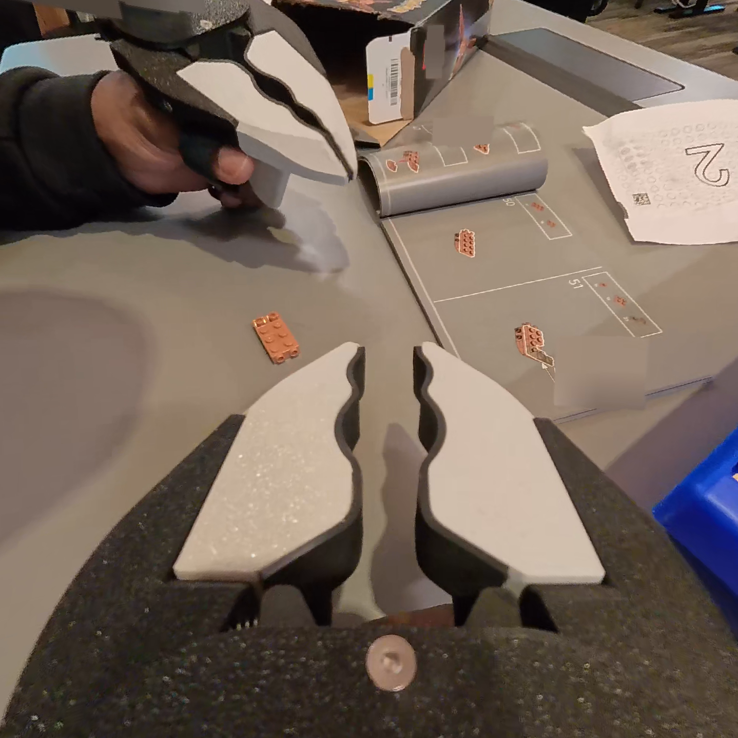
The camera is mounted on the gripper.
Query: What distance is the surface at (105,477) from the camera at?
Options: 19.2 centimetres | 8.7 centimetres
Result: 19.2 centimetres
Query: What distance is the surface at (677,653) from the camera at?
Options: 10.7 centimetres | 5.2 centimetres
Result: 5.2 centimetres
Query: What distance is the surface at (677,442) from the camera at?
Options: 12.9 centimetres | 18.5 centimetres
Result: 18.5 centimetres
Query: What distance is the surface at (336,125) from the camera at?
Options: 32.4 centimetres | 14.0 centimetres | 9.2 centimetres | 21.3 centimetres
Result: 21.3 centimetres
